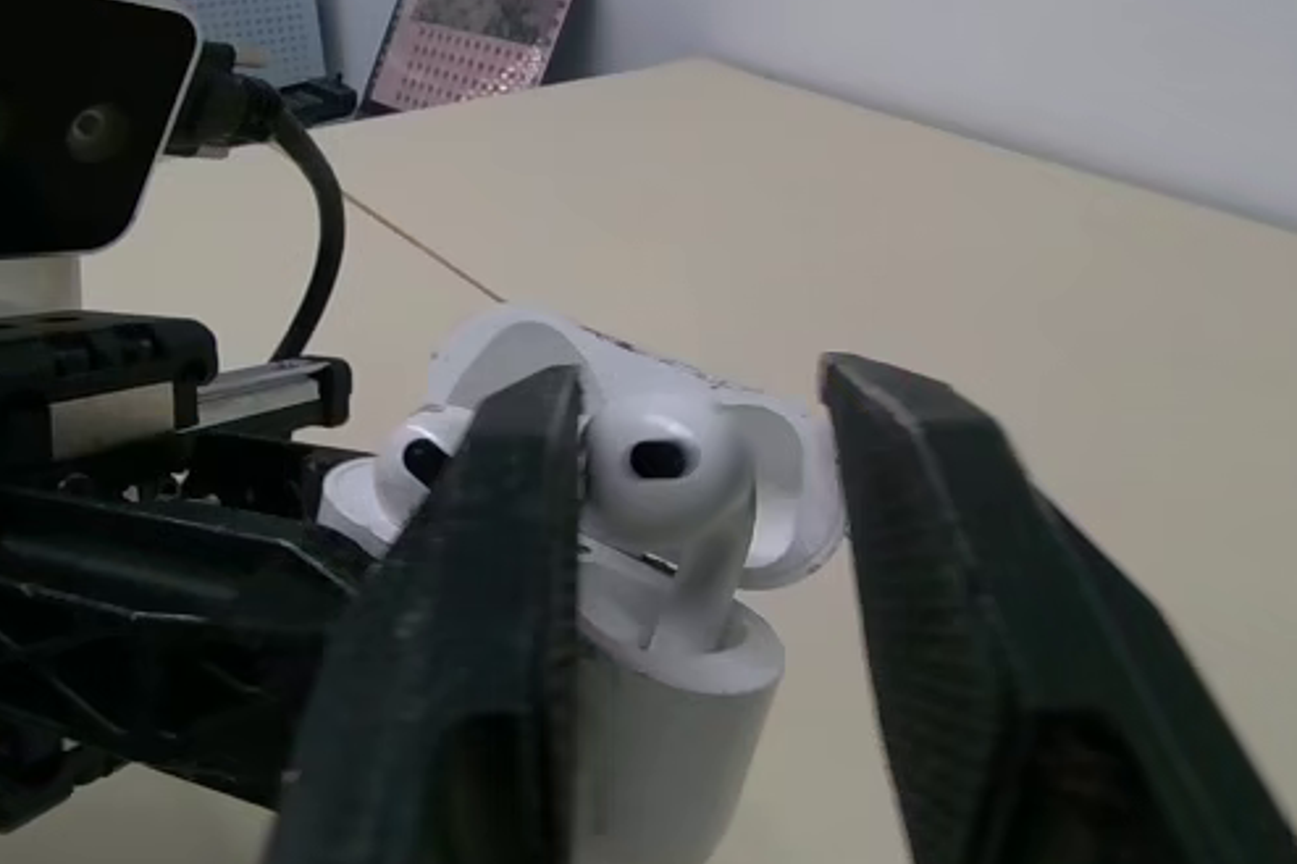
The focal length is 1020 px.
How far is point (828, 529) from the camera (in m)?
0.104
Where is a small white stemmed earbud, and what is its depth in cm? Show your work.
Location: (673, 492)
Edges: (666, 394), (679, 653)
Span in the image = sqrt((679 - 666)^2 + (653 - 394)^2) = 259 px
True span: about 2.6 cm
Depth = focal length * true span / span in the image = 1020 * 2.6 / 259 = 10.2 cm
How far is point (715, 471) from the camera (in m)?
0.094
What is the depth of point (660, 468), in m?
0.094
